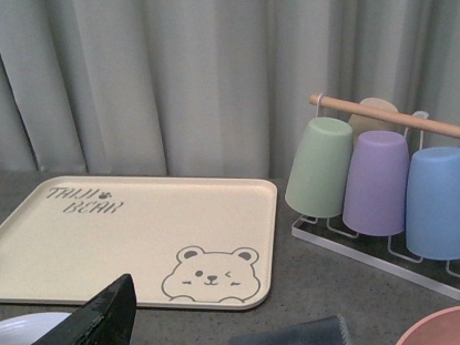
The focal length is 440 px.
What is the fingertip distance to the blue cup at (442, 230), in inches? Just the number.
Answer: 15.5
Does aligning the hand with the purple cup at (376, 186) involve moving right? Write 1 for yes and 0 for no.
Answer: 1
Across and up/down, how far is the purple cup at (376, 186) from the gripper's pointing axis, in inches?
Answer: right: 4.1, down: 6.9
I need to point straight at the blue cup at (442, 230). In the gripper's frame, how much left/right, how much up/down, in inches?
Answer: right: 6.6, down: 7.8
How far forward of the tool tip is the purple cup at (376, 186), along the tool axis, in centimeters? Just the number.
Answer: 34.5
